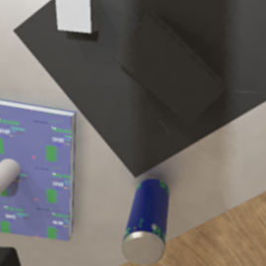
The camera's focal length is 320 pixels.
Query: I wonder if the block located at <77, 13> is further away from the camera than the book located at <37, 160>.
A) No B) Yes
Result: A
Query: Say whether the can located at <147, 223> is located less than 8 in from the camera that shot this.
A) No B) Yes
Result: A
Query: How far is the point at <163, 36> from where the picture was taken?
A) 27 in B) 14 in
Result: B
